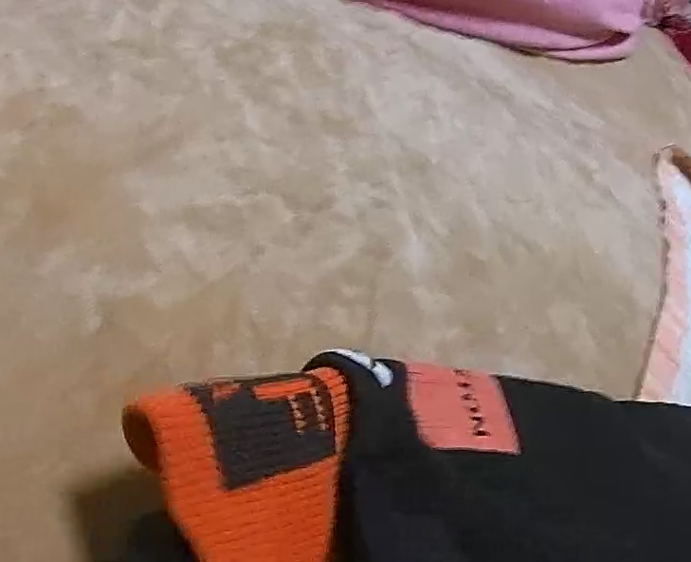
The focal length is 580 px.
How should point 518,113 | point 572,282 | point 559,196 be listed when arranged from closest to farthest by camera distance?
point 572,282 → point 559,196 → point 518,113

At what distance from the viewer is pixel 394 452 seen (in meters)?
0.124

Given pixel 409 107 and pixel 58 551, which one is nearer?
pixel 58 551

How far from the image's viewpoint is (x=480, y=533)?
0.136 m

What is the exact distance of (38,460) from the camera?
106 millimetres

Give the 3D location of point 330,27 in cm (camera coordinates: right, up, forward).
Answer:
(-0.6, 13.1, 28.2)

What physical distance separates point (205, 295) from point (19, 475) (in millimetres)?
67

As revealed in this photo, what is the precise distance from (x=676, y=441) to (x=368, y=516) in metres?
0.193

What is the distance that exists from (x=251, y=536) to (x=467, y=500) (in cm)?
6.8

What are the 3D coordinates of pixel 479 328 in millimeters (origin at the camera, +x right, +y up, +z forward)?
(47, -16, 202)

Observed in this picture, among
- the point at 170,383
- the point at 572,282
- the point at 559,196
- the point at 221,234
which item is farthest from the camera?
the point at 559,196

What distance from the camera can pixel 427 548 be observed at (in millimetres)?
88

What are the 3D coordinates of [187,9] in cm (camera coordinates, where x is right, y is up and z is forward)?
(-6.6, 12.0, 22.9)

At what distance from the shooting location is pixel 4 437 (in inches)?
4.10

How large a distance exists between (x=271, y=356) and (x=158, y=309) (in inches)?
1.25

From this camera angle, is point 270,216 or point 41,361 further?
point 270,216

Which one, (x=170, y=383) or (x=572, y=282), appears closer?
(x=170, y=383)

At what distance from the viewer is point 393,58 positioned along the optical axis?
29.5 centimetres

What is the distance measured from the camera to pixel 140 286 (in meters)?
0.142

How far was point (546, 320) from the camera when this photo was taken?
0.228 meters

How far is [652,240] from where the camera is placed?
1.122 feet

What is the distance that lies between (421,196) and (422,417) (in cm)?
10.9

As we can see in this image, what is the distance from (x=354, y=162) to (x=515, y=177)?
10.7cm
